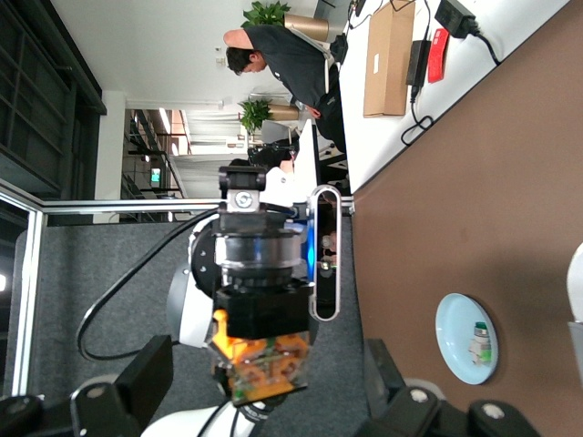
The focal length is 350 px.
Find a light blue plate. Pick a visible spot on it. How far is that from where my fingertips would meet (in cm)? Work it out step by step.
Where the fingertips would meet: at (270, 348), depth ≈ 16.4 cm
Light blue plate: at (454, 350), depth ≈ 76.6 cm
Ahead = object depth − fingertip depth = 76.6 − 16.4 = 60.2 cm
Right of the fingertips ≈ 36.1 cm
Down from the fingertips ≈ 22.6 cm
Straight-line distance = √(ahead² + right² + down²) = √(60.2² + 36.1² + 22.6²) = 73.7 cm
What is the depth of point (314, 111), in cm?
243.3
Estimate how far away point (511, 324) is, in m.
0.63
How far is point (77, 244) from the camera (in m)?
1.30
